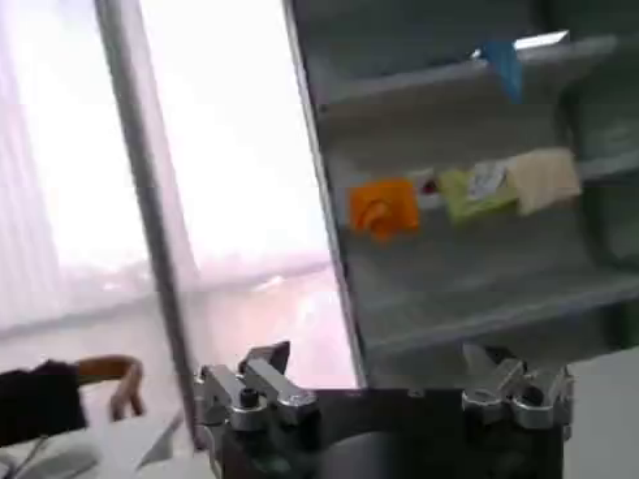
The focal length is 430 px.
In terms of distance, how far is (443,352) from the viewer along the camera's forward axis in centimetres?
147.8

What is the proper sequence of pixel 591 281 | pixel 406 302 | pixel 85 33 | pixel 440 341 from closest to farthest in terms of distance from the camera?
pixel 440 341 → pixel 591 281 → pixel 406 302 → pixel 85 33

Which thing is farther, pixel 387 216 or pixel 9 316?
pixel 9 316

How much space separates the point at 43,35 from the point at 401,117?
4.673 feet

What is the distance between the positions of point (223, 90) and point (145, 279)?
816 mm

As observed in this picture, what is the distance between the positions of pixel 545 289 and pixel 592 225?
1.300ft

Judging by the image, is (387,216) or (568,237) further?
(568,237)

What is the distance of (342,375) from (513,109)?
47.59 inches

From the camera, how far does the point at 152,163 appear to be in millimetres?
1763

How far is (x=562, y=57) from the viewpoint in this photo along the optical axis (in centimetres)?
120.3

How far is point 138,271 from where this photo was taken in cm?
177.8

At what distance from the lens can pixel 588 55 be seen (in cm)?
120.6

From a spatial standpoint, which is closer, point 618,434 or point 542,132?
point 618,434

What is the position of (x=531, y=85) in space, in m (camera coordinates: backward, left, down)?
(-1.412, -0.724, -0.526)

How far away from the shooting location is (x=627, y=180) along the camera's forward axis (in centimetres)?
138.1

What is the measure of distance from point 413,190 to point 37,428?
1424 mm

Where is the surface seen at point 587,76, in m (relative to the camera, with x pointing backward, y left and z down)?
(-1.395, -0.914, -0.558)

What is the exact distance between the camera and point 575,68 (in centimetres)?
130.7

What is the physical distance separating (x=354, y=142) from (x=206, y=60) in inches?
27.68

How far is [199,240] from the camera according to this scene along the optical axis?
5.776 ft

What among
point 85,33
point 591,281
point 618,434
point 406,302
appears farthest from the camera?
point 85,33

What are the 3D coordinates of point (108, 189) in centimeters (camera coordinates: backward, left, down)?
(-177.4, 83.6, -19.9)

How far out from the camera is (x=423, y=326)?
3.929 ft
